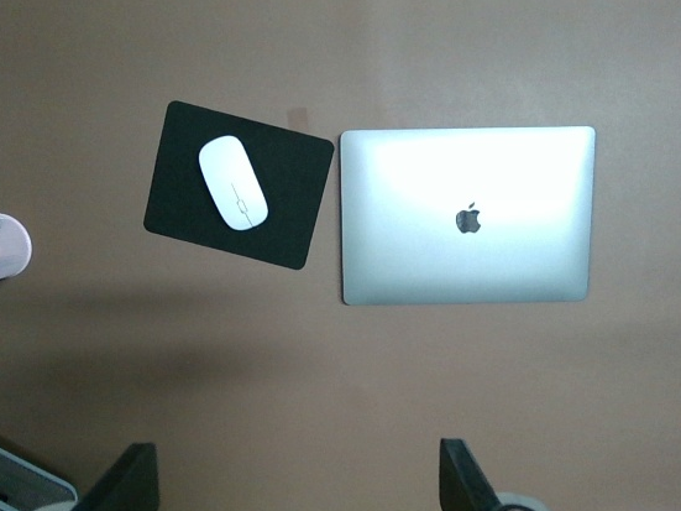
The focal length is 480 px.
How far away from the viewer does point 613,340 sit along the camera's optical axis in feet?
1.989

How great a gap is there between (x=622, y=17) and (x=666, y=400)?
1.554ft

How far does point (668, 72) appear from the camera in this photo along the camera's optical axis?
22.54 inches

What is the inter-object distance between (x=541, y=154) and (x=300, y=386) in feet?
1.348

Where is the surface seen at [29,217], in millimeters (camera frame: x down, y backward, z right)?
(-47, -581, -384)

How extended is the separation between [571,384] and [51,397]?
67.2 cm

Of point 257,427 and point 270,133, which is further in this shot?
point 257,427

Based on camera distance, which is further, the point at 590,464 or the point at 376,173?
the point at 590,464

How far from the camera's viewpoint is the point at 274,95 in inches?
22.44

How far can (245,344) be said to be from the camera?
0.601 meters

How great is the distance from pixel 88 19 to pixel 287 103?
25.1 cm

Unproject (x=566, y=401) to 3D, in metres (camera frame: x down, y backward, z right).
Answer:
(0.188, -0.614, 0.291)

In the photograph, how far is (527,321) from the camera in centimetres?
60.2

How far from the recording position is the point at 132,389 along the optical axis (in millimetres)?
605

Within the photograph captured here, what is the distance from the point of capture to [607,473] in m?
0.624

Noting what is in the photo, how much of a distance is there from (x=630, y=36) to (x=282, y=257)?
0.485m

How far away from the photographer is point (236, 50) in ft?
1.850

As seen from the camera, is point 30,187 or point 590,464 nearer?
point 30,187

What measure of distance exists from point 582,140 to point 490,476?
0.441 m

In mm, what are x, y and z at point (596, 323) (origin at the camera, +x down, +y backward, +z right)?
(86, -603, 322)

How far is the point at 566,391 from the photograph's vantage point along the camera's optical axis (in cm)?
61.2
